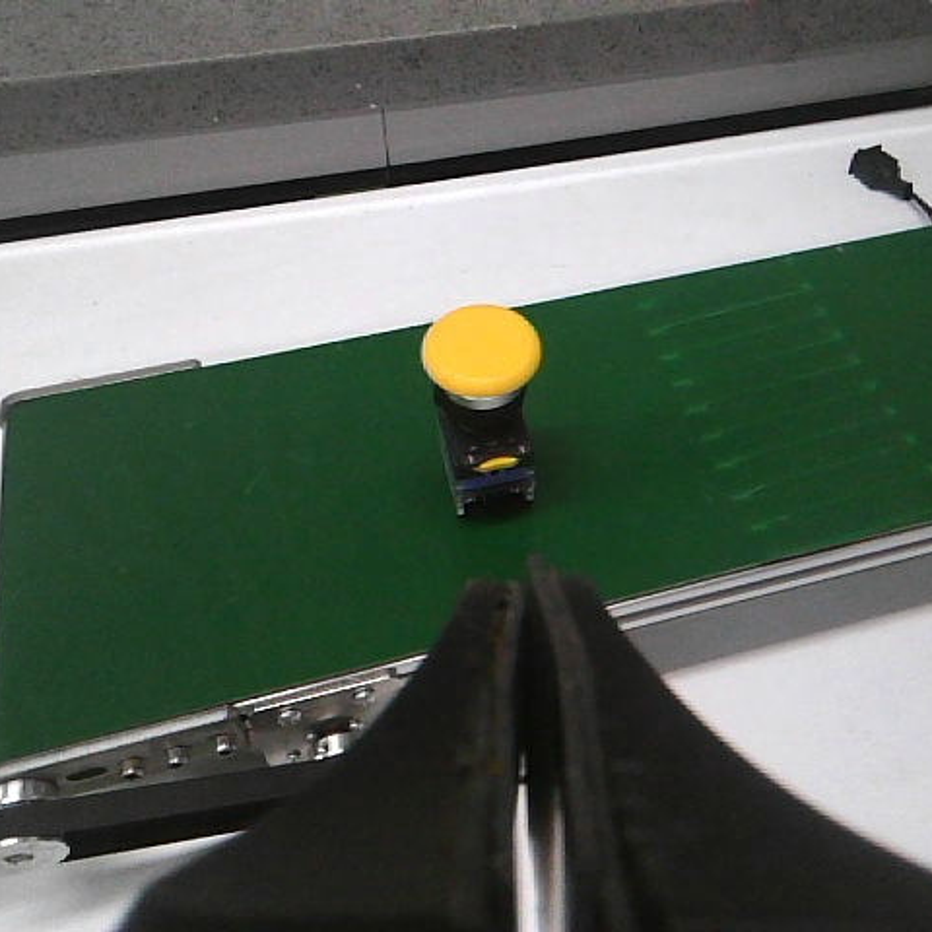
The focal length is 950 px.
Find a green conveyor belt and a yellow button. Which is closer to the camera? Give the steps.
Green conveyor belt: pixel (228, 532), depth ≈ 34.4 cm
Yellow button: pixel (482, 350), depth ≈ 29.2 cm
Compare the depths: 29.2 < 34.4
Closer to the camera: yellow button
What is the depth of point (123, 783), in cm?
30.2
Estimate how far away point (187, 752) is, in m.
0.304
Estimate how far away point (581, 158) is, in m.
0.595
